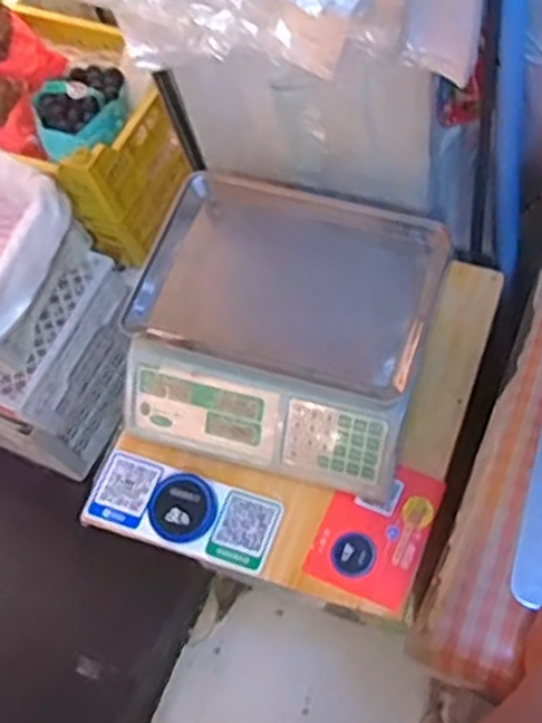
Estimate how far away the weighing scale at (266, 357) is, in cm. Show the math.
Edges: (130, 300), (418, 372)
Physical size ≈ 35.1 cm
Size in pixels = √((418 - 130)² + (372 - 300)²) = 297 px
Focal length ≈ 800 px
Distance from the camera = focal length × physical size / size in pixels = 800 × 35.1 / 297 = 94.5 cm
